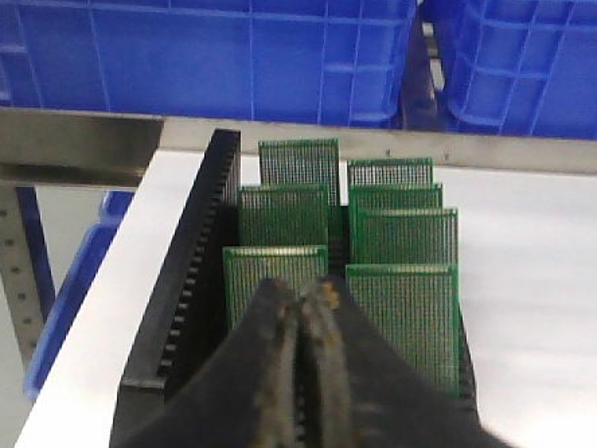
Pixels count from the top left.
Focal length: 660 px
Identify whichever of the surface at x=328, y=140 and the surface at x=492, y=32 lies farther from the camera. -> surface at x=492, y=32
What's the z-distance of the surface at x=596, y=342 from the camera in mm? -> 459
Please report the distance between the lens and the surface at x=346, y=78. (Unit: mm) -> 590
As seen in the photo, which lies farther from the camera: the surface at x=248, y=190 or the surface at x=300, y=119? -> surface at x=300, y=119
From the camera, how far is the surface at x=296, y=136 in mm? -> 627
